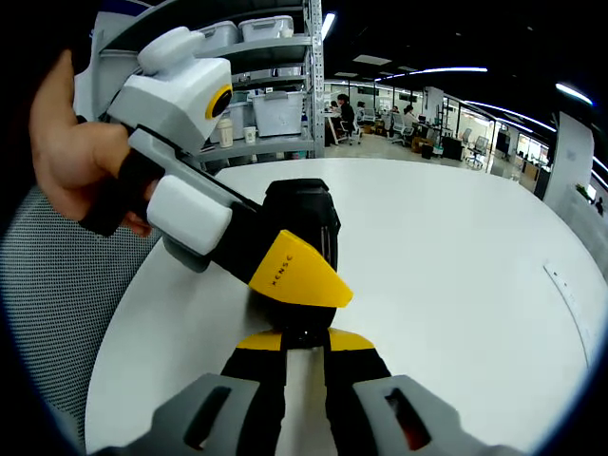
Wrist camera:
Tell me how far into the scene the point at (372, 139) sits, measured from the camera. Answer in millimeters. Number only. 4514
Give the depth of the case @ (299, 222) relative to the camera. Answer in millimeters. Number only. 105
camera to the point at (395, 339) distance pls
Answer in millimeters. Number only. 118
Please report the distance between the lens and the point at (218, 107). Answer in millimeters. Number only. 104
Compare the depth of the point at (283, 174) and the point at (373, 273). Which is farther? point at (283, 174)
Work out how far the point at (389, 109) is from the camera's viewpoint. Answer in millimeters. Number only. 4680
